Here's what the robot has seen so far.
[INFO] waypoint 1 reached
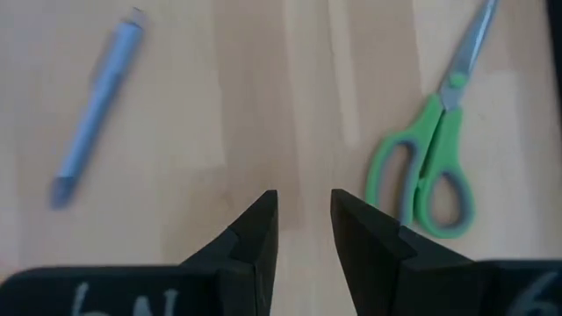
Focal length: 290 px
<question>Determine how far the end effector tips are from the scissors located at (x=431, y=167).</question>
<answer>5 inches.</answer>
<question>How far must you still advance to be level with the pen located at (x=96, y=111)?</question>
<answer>4 inches.</answer>
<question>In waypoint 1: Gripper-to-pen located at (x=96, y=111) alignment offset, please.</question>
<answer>5 inches left; 1 inch up.</answer>
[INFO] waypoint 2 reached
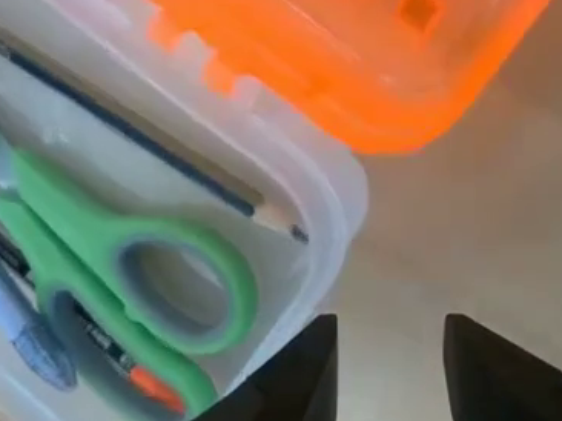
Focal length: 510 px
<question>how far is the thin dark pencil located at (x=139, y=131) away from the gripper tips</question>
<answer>4 inches.</answer>
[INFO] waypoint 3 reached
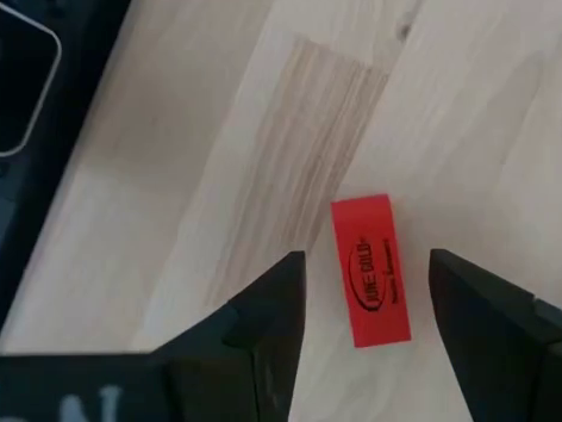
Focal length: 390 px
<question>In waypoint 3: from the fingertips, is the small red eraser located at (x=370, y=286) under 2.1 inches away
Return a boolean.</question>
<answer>True</answer>
